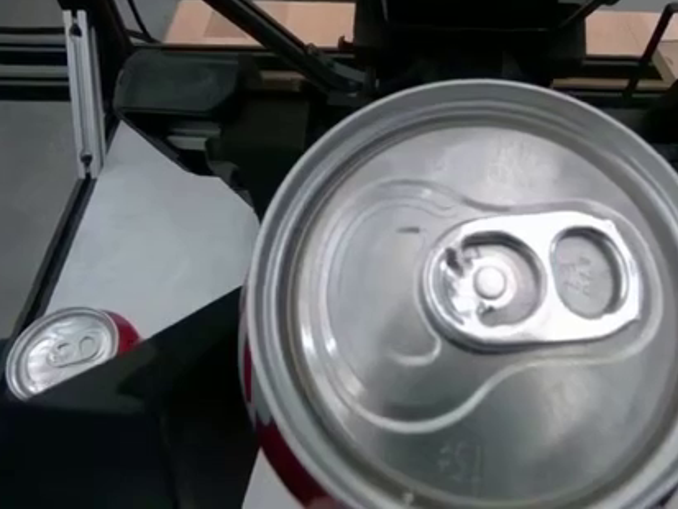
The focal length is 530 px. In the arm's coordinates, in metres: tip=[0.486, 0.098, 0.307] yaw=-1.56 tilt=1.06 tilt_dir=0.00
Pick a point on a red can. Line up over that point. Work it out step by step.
Red can: at (488, 329)
Spot straight below the gripper: (457, 304)
Gap right in the image ≈ -0.002 m
Gap up in the image ≈ -0.027 m
Image right, in the arm's axes = (cos(yaw), sin(yaw)) = (cos(-1.56), sin(-1.56)) = (0.011, -1.000)
Image up, in the arm's axes = (-sin(yaw), cos(yaw)) = (1.000, 0.011)
Move = gap right · image right + gap up · image up = -0.002 · (0.011, -1.000) + (-0.027) · (1.000, 0.011) = (-0.027, 0.002) m
Goal = tip + move = (0.486, 0.098) + (-0.027, 0.002) = (0.459, 0.100) m
Length of the move = √((-0.027)² + 0.002²) = 0.027 m
Lined up before the move (within 0.02 m)? 0.027 ≥ 0.02, so no
